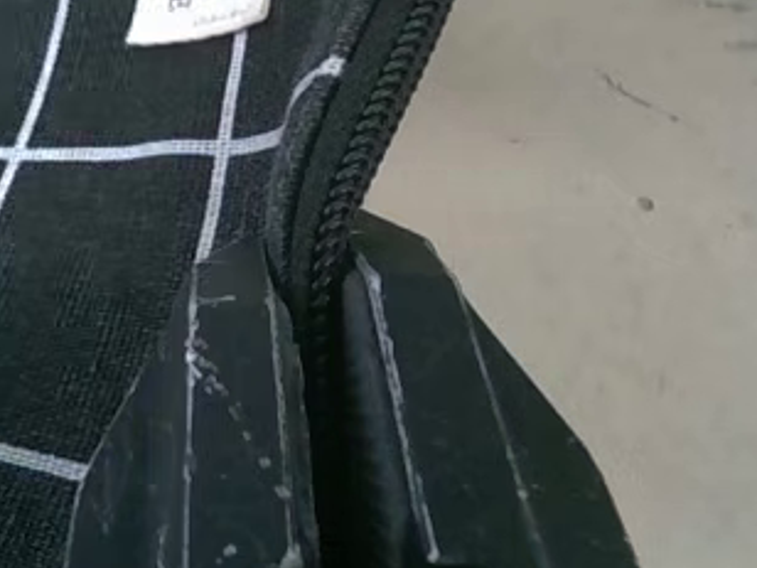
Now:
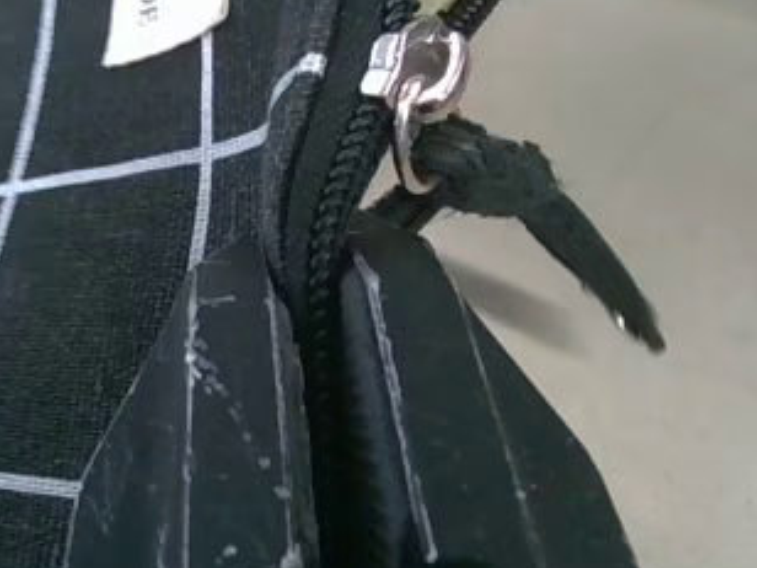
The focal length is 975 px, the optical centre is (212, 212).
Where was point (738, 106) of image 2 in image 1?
out of view
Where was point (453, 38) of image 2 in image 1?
moved
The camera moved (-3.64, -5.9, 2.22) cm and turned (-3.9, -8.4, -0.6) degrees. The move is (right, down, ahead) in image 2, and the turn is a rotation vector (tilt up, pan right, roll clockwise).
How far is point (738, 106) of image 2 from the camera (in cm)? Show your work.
In image 1: out of view, so can't triangulate
Depth by eye ≈ 16.0 cm
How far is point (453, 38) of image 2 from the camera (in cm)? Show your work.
In image 1: it moved, so can't triangulate
Depth by eye ≈ 8.3 cm
